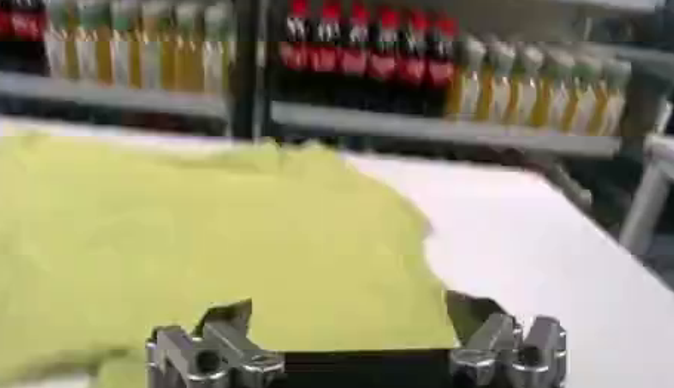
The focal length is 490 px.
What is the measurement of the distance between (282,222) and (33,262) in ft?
0.700

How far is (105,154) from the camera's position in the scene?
585 millimetres

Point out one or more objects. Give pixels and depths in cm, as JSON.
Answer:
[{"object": "trailing sleeve", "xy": [231, 264], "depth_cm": 40.8}]

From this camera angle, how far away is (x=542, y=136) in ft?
3.972

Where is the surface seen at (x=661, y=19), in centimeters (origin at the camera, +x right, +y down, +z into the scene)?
(76.5, -41.0, 114.9)

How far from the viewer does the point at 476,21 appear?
1.429 m

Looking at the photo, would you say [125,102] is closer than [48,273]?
No

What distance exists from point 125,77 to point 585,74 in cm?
110.7

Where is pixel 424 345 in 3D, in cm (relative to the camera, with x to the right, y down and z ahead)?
(6.2, 10.7, 34.4)

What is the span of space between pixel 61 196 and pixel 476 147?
1.157 metres

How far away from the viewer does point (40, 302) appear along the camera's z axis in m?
0.333

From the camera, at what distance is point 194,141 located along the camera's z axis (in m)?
0.681

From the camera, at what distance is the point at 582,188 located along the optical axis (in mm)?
1407

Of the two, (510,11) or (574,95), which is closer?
(574,95)

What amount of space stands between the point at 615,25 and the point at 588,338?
1306mm

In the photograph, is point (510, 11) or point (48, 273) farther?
point (510, 11)

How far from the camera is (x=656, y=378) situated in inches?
13.40

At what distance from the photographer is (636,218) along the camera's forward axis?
109.9 cm
